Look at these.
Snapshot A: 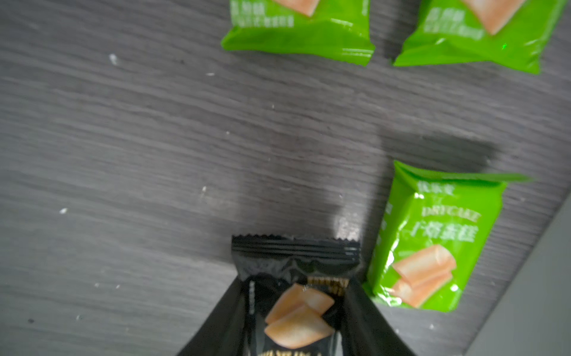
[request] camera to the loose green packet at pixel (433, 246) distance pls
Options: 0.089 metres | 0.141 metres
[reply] 0.089 metres
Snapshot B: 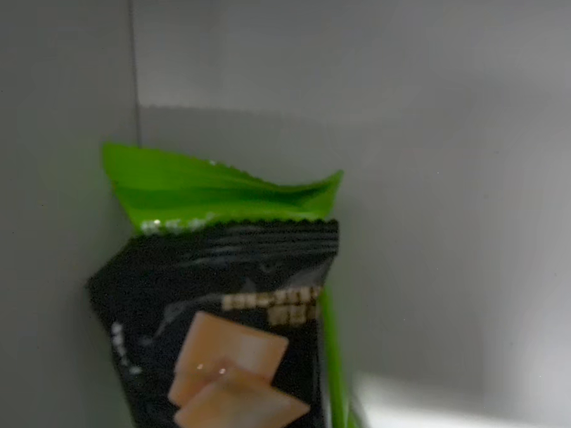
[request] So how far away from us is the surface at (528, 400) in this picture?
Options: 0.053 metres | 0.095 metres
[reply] 0.095 metres
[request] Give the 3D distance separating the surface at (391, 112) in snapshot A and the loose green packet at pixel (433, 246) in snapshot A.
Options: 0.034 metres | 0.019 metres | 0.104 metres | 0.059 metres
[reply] 0.059 metres
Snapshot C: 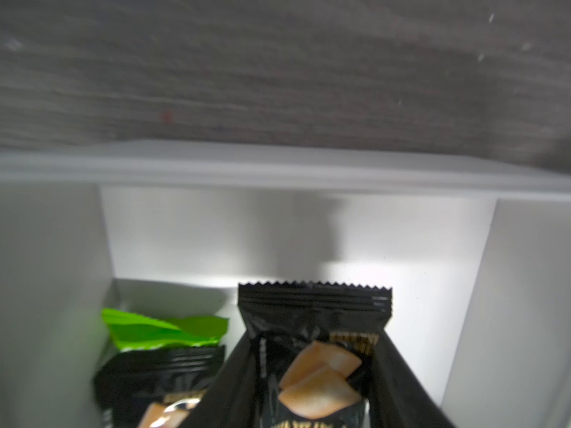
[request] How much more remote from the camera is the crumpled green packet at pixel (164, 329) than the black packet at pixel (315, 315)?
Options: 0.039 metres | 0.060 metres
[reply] 0.039 metres
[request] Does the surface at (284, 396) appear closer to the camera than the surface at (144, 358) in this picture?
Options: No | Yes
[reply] Yes
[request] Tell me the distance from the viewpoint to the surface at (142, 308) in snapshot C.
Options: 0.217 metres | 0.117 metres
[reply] 0.117 metres
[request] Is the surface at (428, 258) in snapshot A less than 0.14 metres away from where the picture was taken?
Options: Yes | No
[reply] Yes
